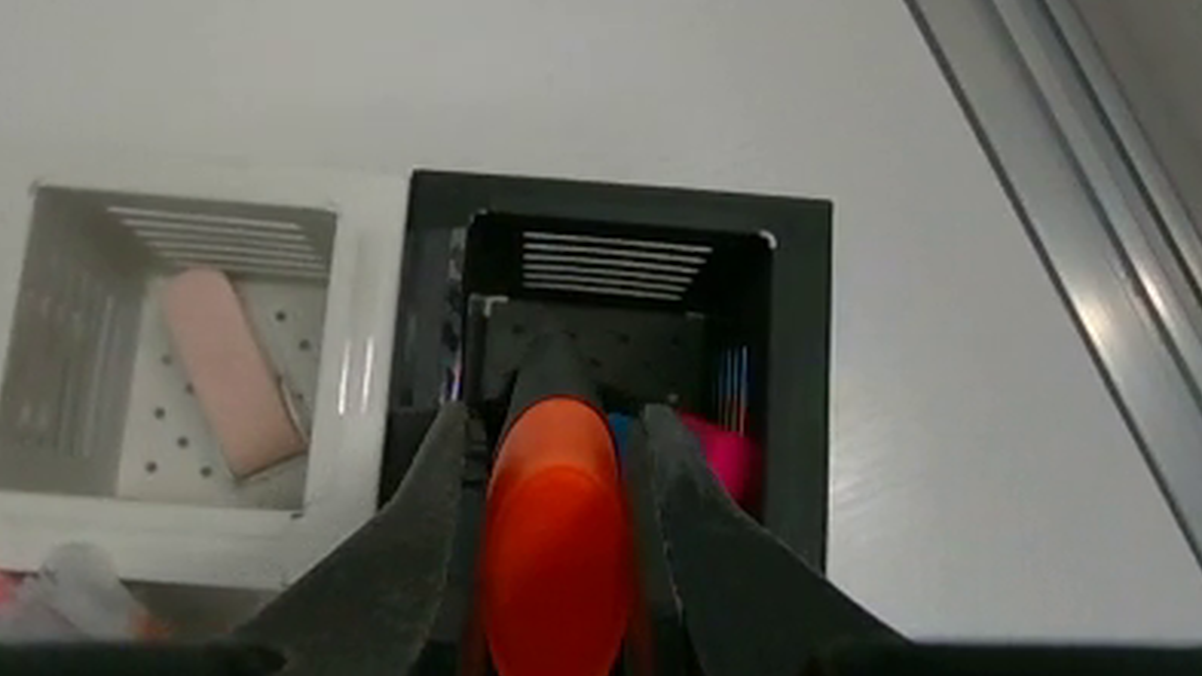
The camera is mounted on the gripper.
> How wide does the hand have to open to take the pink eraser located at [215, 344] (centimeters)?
2.3 centimeters
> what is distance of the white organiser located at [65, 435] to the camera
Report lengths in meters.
0.325 meters
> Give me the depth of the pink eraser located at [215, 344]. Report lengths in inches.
13.9 inches
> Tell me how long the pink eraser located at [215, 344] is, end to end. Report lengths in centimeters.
6.2 centimeters
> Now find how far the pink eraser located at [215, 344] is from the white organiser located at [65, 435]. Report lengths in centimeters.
4.8 centimeters
